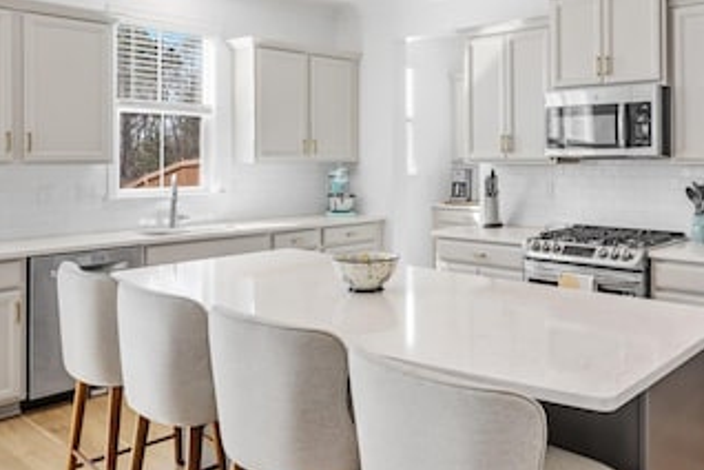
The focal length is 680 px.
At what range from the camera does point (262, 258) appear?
3.35 metres

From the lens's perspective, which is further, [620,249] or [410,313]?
[620,249]

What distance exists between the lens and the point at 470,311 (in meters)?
2.17

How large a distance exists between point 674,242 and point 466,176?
97.3 inches

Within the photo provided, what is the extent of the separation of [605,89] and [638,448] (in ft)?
8.58

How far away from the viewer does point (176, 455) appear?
351 centimetres

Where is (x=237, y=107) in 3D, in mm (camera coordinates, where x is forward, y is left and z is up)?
(5392, 843, 990)

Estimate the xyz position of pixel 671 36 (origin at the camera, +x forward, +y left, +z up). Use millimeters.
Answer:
(3487, -1779, 1099)

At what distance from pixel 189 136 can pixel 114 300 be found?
2.89 meters

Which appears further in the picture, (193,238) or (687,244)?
(193,238)

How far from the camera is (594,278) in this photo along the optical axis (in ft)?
11.7

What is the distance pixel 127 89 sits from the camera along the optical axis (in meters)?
4.97

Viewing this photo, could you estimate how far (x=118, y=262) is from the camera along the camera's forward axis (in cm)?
436

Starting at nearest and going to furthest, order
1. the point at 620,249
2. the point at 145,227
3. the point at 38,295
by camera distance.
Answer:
the point at 620,249 → the point at 38,295 → the point at 145,227

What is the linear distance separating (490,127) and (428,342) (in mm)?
2980

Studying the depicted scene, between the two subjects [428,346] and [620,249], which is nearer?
[428,346]

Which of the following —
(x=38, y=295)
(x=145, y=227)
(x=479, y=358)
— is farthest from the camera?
(x=145, y=227)

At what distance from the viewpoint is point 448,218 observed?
221 inches

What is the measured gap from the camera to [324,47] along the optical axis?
5581 mm

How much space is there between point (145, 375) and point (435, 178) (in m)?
3.96

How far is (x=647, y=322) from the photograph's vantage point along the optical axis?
75.5 inches

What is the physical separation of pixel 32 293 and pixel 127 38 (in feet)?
6.10

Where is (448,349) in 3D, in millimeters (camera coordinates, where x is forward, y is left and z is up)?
(1782, -254, -287)
